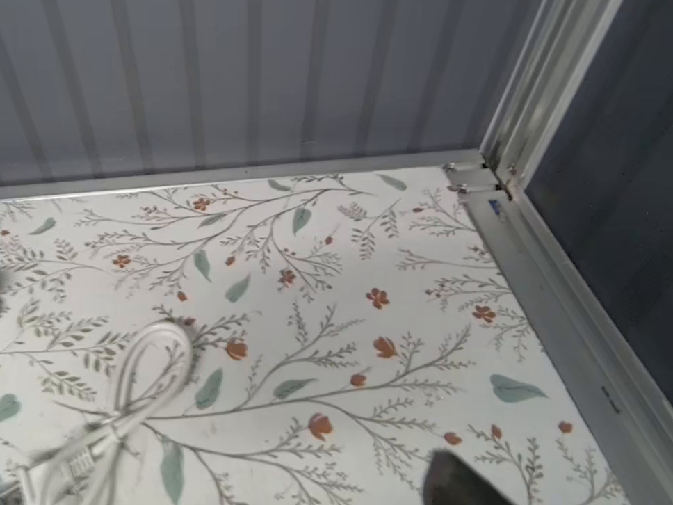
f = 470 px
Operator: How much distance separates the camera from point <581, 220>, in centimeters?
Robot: 49.1 centimeters
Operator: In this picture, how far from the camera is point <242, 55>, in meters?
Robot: 0.405 meters
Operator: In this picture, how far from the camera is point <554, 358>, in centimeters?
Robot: 40.1 centimeters
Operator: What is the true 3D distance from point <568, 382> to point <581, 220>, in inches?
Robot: 6.2 inches
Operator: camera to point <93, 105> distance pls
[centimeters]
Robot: 39.7 centimeters
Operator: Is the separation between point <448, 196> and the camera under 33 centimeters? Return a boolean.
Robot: false
